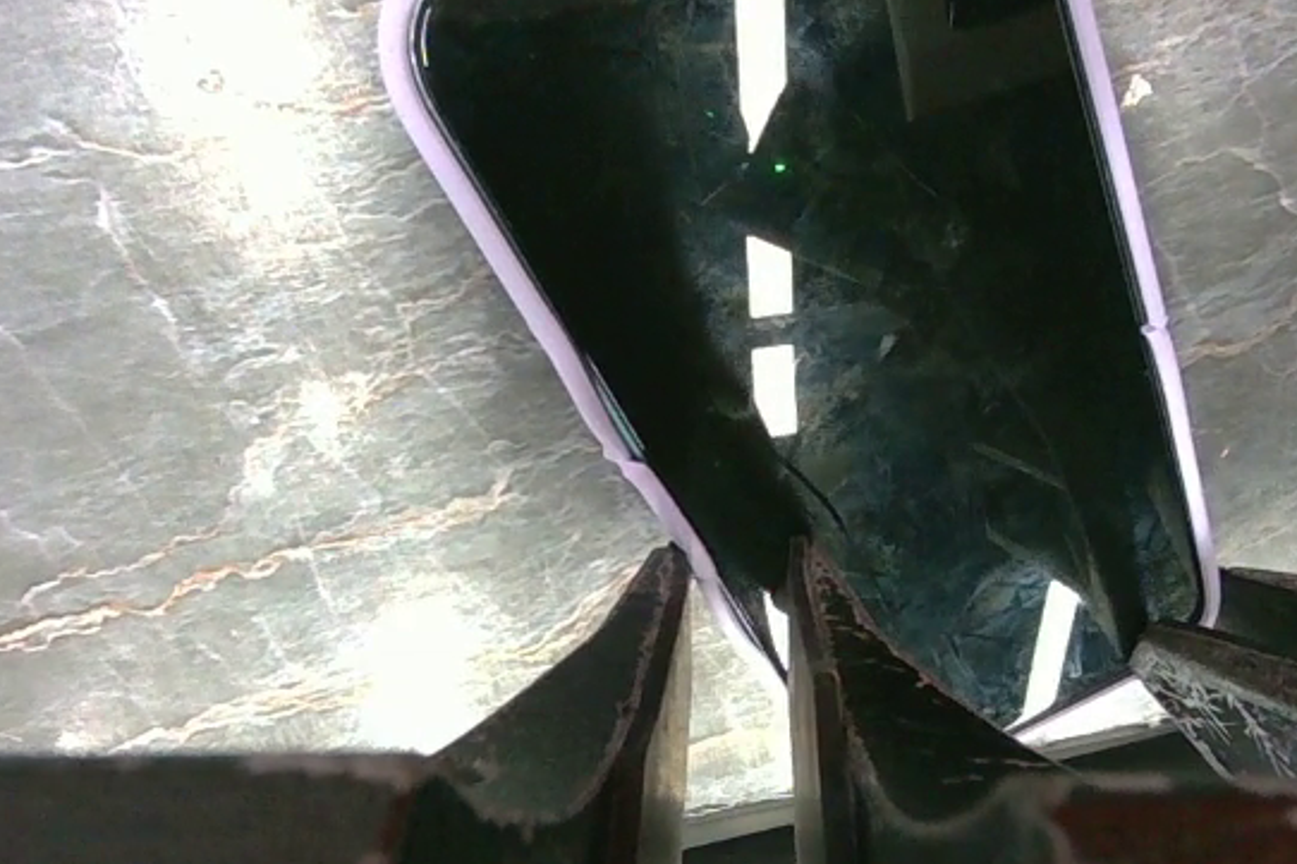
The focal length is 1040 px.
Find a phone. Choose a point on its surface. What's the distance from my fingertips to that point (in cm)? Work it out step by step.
Where the fingertips would meet: at (741, 573), depth ≈ 14.9 cm
Phone: at (747, 80), depth ≈ 12.5 cm
Ahead = object depth - fingertip depth = 12.5 - 14.9 = -2.4 cm
Right of the fingertips ≈ 0.1 cm
Down from the fingertips ≈ -6.3 cm
Straight-line distance = √(ahead² + right² + down²) = √((-2.4)² + 0.1² + (-6.3)²) = 6.7 cm
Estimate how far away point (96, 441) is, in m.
0.132
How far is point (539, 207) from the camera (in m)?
0.127
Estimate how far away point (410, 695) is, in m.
0.163
